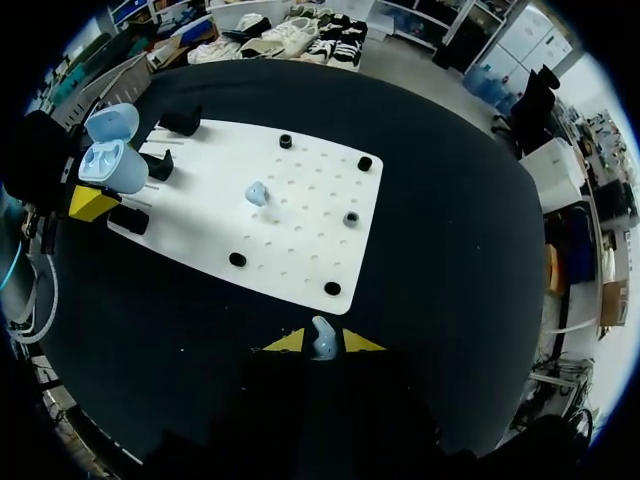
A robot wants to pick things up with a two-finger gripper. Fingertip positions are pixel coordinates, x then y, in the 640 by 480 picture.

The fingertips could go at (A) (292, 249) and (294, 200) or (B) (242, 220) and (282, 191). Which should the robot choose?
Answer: B

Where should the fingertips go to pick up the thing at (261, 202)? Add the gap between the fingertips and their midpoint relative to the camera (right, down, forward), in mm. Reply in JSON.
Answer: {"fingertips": [[241, 203], [281, 202]], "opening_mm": 35, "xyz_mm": [-53, -41, 169]}

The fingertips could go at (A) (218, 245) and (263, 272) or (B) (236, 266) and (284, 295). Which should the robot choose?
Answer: A

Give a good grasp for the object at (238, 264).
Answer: [[235, 279], [242, 242]]

